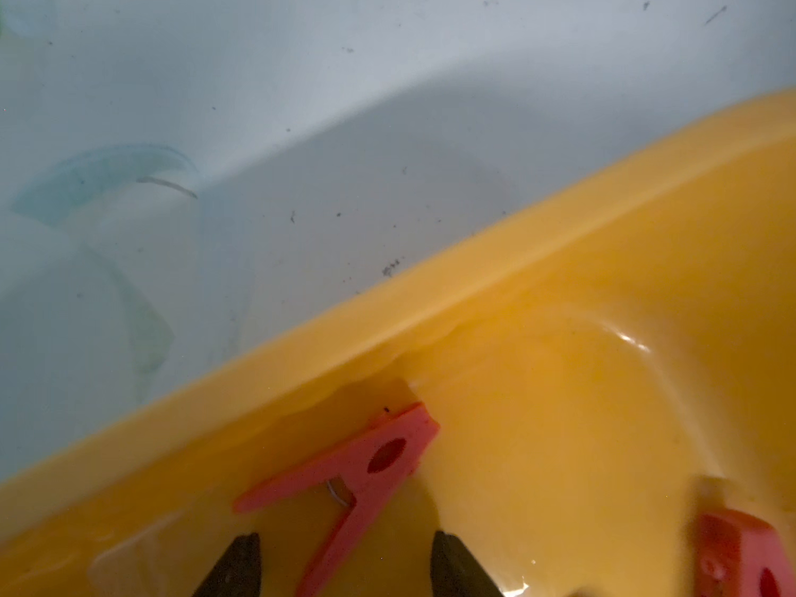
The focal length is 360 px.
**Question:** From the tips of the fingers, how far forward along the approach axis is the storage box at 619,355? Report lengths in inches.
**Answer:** About 1.0 inches.

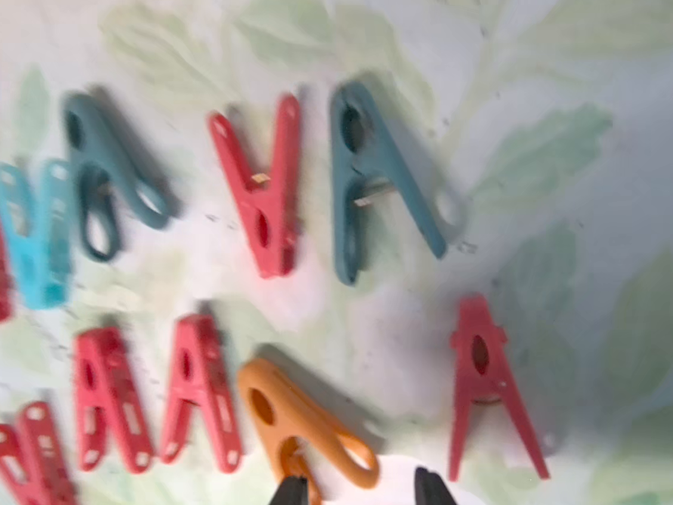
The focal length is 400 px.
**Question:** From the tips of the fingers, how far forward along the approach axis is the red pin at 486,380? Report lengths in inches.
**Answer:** About 1.3 inches.

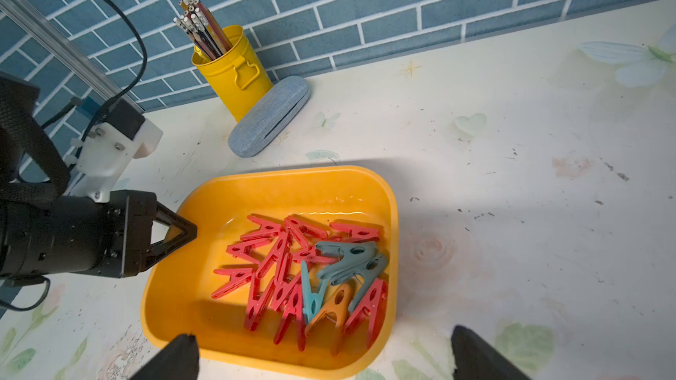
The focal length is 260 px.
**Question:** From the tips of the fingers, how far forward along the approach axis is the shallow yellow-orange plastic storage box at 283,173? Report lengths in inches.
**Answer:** About 8.2 inches.

